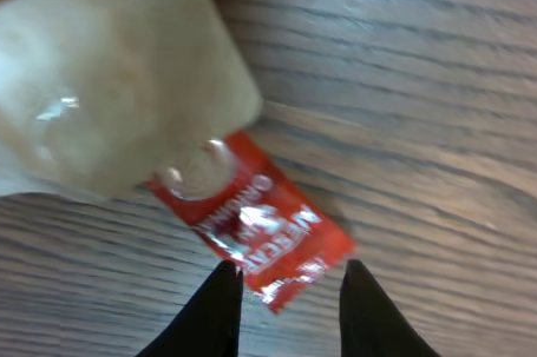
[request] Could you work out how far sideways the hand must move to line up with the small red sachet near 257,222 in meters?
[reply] left 0.007 m
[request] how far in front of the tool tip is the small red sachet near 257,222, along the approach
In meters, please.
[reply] 0.016 m
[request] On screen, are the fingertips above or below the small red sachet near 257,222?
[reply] below
